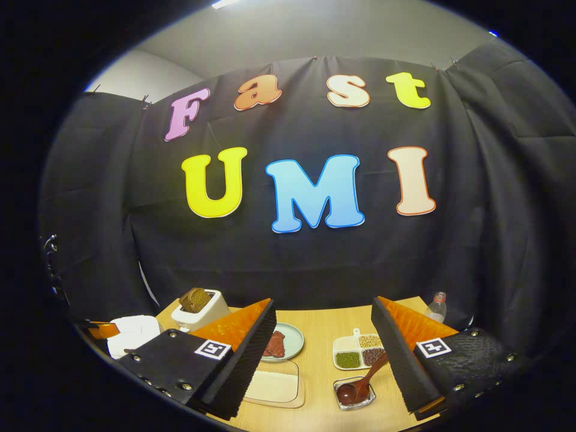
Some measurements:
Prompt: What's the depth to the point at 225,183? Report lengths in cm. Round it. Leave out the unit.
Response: 75

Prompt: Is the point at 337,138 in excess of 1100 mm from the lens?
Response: Nope

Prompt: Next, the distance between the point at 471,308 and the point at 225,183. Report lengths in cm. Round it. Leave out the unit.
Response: 129

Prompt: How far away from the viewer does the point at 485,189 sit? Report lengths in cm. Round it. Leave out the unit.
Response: 46

